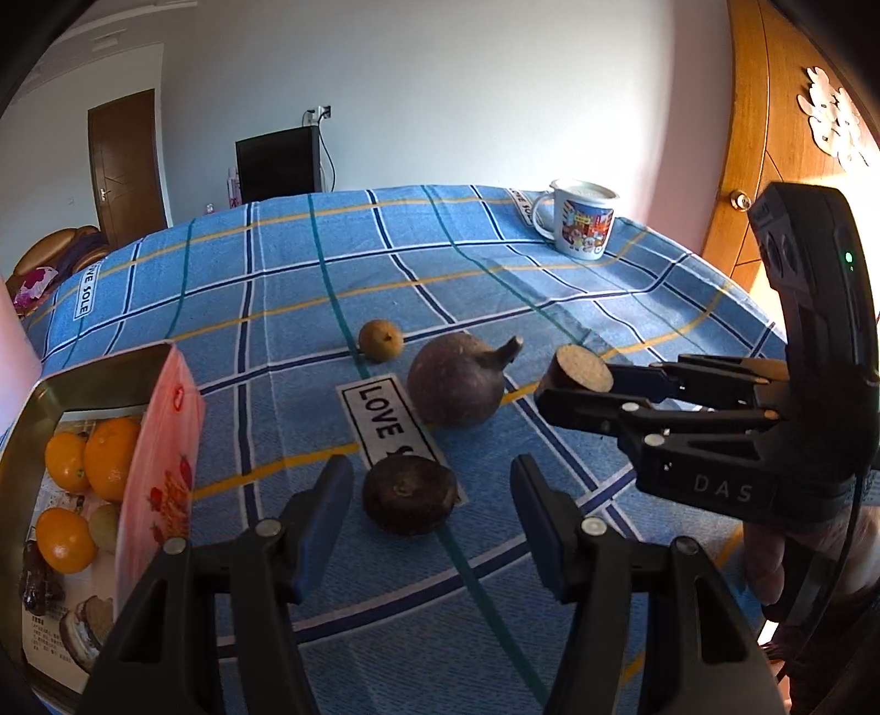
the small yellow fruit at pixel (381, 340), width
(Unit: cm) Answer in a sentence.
A grasp on the small yellow fruit at pixel (381, 340) requires a jaw opening of about 2.9 cm.

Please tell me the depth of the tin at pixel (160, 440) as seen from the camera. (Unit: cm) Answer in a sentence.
The distance from the camera to the tin at pixel (160, 440) is 11.0 cm.

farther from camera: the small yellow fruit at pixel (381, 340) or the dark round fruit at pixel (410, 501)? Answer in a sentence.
Of the small yellow fruit at pixel (381, 340) and the dark round fruit at pixel (410, 501), the more remote from the camera is the small yellow fruit.

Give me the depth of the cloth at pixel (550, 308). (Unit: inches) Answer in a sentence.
The distance from the camera to the cloth at pixel (550, 308) is 10.8 in.

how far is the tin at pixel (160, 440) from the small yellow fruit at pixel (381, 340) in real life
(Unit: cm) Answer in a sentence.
Taking depth into account, the small yellow fruit at pixel (381, 340) and the tin at pixel (160, 440) are 13.7 cm apart.

